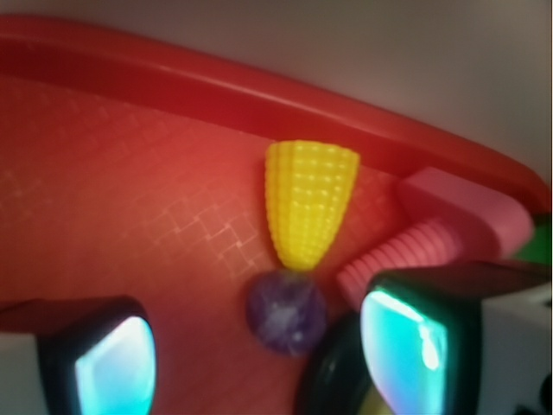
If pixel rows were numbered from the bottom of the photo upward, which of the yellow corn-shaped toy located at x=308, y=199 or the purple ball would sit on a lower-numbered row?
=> The purple ball.
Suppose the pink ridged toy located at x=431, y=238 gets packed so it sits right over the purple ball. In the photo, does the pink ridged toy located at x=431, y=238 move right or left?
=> Left.
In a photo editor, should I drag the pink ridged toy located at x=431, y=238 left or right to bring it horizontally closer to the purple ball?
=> Left.
